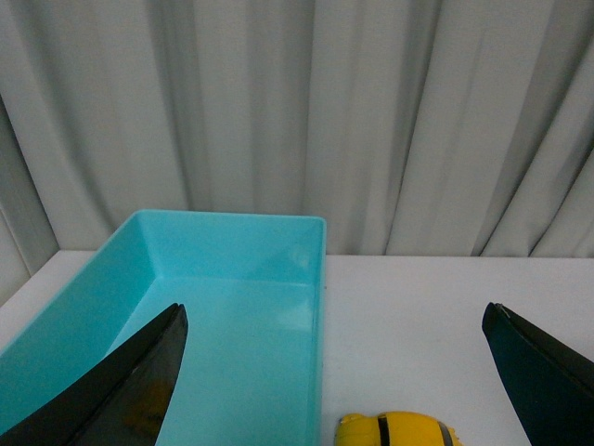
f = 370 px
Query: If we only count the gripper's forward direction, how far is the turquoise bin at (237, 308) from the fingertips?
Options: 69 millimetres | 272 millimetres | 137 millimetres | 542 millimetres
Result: 272 millimetres
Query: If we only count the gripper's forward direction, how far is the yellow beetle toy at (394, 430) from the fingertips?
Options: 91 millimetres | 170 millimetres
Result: 91 millimetres
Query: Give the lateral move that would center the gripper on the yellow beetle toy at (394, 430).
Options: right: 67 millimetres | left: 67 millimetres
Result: right: 67 millimetres
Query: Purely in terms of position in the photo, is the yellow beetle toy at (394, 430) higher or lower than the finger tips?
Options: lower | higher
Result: lower
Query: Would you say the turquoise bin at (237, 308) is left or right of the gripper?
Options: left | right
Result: left
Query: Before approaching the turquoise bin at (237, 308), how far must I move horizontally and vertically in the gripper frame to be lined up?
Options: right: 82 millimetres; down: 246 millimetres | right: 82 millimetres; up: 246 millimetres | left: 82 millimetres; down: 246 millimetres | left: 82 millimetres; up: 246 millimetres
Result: left: 82 millimetres; down: 246 millimetres
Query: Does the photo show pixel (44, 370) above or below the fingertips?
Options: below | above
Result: below
